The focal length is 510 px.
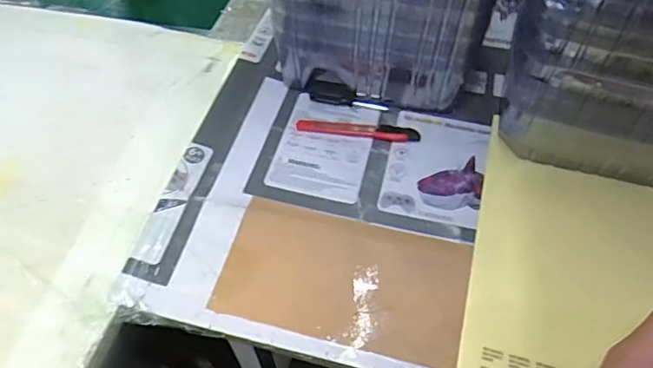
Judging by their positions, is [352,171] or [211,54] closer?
[352,171]

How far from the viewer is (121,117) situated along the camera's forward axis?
52.2cm

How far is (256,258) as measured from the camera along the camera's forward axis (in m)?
0.433

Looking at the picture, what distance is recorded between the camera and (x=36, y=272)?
0.425 metres

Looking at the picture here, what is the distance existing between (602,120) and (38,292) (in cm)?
48.2

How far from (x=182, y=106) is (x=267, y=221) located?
17.0cm

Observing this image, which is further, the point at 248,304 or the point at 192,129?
the point at 192,129

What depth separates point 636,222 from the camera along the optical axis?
1.529ft

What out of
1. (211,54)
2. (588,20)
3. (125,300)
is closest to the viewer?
(588,20)

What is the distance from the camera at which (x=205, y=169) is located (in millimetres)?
485

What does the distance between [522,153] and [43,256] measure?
0.443 metres

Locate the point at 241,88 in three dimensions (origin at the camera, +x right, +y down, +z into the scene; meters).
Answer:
(-0.091, -0.103, 0.549)

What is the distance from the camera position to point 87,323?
15.56 inches

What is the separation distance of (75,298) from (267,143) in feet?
0.719

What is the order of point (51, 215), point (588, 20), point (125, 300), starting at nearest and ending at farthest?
point (588, 20) → point (125, 300) → point (51, 215)

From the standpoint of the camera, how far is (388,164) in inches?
19.49

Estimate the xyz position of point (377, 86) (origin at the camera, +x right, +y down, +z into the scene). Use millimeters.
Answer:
(52, -99, 519)

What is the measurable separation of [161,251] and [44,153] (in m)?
0.176

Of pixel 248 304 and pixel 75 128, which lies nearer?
pixel 248 304

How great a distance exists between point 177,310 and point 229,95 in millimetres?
237

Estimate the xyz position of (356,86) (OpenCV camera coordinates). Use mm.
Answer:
(31, -101, 528)

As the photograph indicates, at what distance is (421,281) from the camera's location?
0.429 m

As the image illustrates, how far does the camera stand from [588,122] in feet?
1.391
